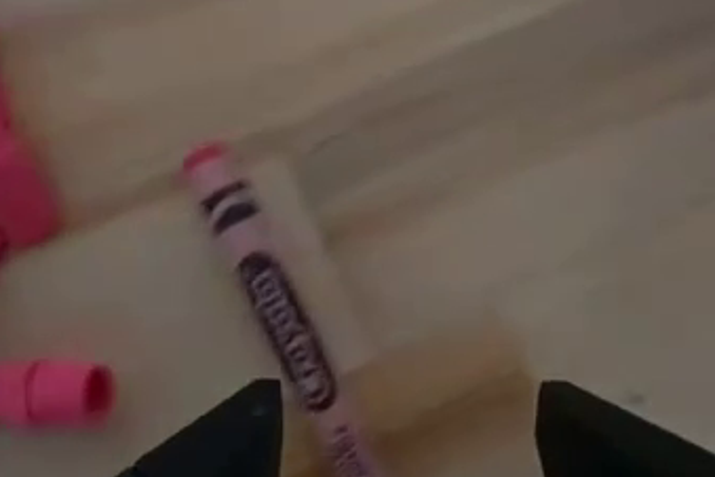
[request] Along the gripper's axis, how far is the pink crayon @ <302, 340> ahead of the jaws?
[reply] 0.7 in
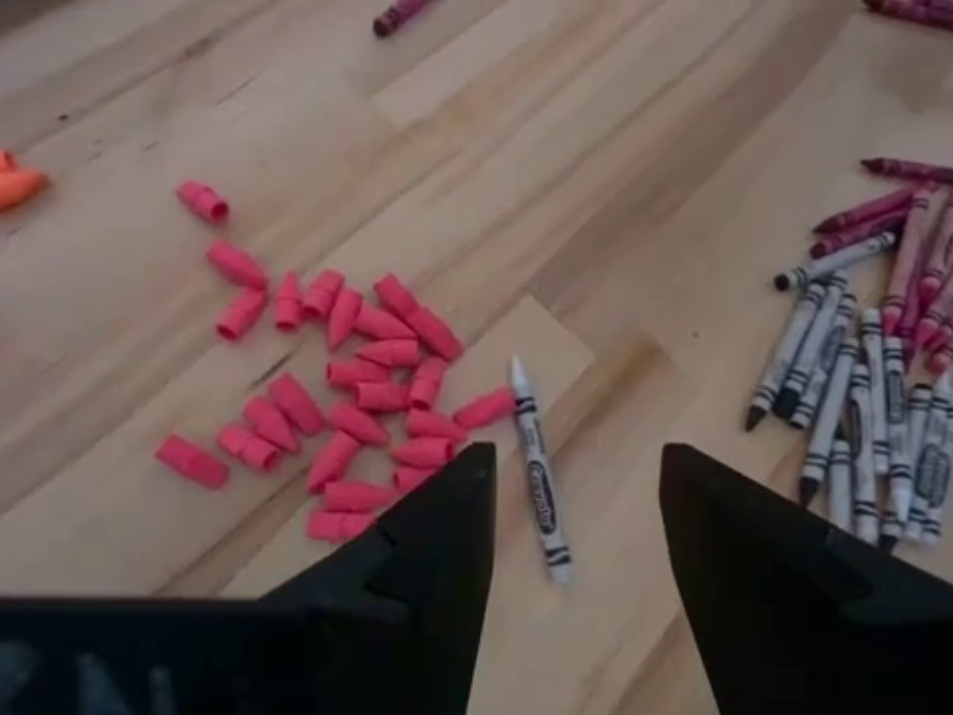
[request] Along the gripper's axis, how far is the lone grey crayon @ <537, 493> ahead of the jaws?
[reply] 5.0 in
